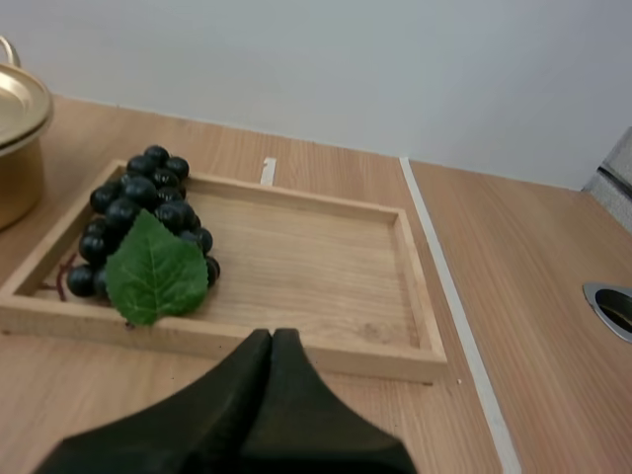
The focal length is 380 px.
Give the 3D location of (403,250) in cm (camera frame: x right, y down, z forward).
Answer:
(7.1, 0.8, 31.9)

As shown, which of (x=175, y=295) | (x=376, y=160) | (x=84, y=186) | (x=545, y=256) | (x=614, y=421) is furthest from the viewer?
(x=376, y=160)

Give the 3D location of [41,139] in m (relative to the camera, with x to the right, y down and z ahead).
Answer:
(-0.267, -0.098, 0.366)

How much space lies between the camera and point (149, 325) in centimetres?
21.2

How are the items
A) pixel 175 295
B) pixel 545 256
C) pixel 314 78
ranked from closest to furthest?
pixel 175 295 → pixel 545 256 → pixel 314 78

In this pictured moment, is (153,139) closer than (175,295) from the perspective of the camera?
No

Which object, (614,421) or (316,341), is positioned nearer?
(316,341)

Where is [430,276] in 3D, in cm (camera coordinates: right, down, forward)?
(9.5, 3.0, 32.7)

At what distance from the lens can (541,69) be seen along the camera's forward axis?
16.40 inches

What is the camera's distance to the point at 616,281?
0.37 m

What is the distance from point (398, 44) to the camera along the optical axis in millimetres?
400

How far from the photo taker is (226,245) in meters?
0.29

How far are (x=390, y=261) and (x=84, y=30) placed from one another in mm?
391

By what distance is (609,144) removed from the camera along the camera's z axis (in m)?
0.48

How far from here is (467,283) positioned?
1.079ft

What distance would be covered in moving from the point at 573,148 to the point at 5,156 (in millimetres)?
576

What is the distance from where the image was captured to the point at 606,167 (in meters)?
0.50

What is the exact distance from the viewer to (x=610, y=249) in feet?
1.37

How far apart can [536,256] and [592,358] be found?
118 mm

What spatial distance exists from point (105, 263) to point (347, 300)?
0.16 metres

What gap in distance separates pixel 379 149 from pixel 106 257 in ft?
1.15

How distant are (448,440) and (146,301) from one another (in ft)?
0.62
